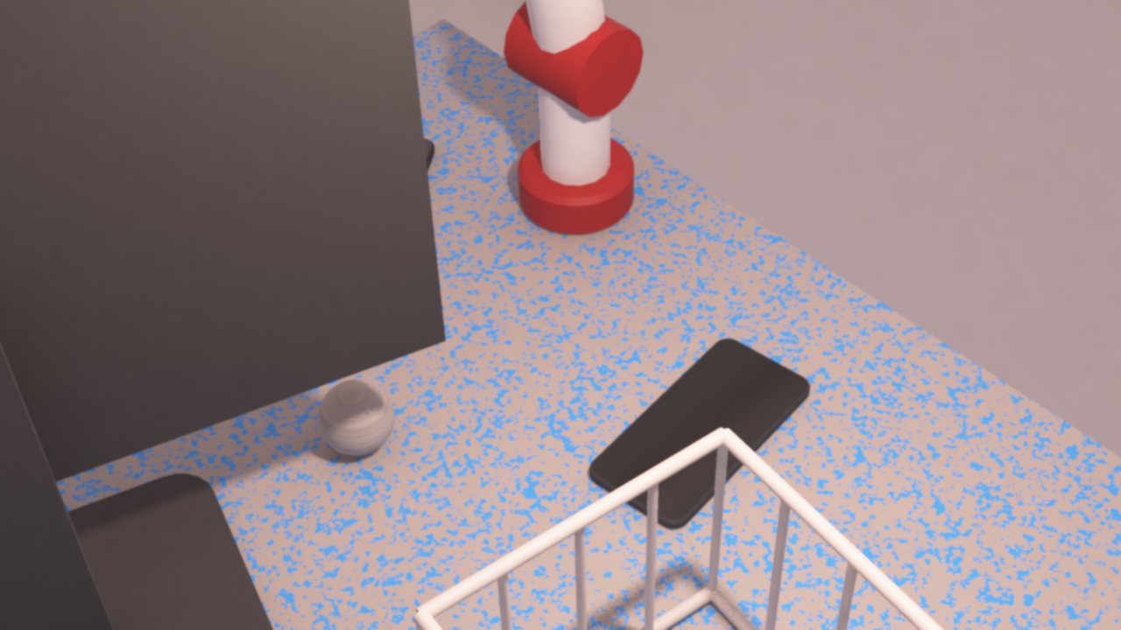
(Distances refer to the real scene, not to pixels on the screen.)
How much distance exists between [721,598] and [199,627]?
11.88 inches

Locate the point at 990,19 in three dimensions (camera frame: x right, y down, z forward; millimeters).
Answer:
(703, -484, 2591)

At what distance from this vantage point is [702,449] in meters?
0.82

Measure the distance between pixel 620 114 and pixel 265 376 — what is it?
1.64 m

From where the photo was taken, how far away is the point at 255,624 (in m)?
0.91

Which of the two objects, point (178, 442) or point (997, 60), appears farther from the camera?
point (997, 60)

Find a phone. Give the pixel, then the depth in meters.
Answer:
[694, 412], 1.021 meters

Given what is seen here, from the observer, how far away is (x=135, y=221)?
746 mm

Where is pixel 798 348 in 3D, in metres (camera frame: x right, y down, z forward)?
(0.161, 0.023, 1.070)

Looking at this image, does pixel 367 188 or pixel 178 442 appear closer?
pixel 367 188

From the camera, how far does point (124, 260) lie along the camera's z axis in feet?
2.49

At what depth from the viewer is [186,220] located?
760 mm

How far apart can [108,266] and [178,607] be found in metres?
0.26

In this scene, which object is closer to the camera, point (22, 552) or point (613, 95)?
point (22, 552)

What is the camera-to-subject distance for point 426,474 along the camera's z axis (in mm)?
1001

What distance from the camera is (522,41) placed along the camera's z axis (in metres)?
1.07

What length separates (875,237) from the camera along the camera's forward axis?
7.308 ft

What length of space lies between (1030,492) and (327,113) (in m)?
0.50
